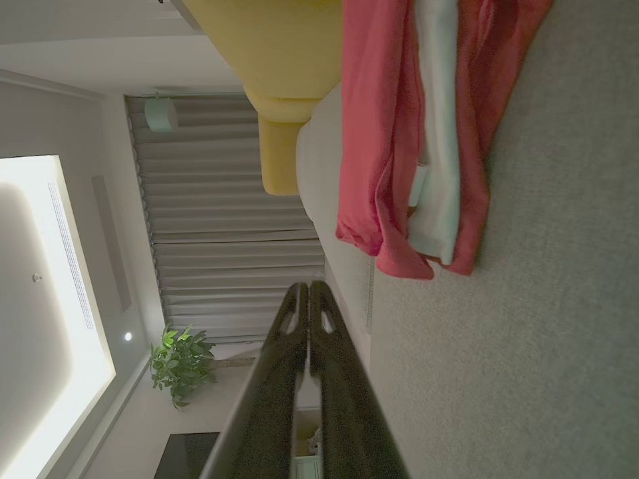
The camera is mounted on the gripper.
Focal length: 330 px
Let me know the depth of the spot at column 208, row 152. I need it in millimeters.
The depth is 3515 mm.

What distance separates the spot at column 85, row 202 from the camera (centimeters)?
Looks like 293.6 cm.

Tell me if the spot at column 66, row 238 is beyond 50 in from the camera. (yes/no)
Yes.

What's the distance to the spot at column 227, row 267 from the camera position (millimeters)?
About 3866 mm.

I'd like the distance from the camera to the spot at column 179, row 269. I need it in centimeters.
382.1 cm or so.

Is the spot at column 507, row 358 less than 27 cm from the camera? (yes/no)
Yes.

